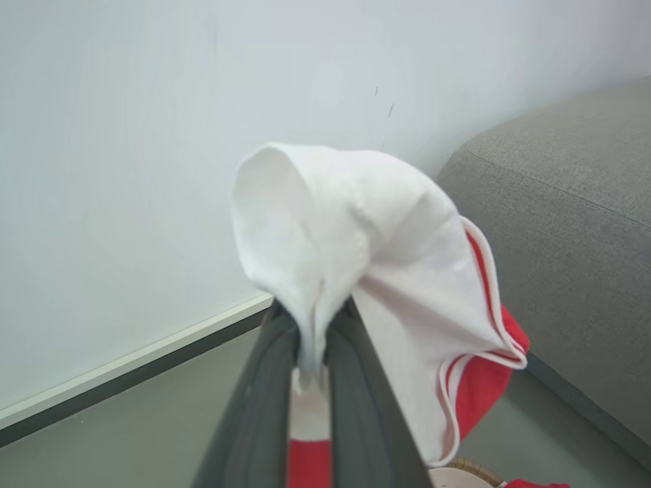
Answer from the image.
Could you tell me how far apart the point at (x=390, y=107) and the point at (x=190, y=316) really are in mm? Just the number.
476
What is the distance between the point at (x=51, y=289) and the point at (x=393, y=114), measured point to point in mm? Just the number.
561
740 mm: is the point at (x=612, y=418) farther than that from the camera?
no
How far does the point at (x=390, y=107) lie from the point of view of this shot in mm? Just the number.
549
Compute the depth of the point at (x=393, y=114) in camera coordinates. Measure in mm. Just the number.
560
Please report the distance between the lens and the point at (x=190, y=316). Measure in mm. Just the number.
535
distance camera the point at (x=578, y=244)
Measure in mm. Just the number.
376
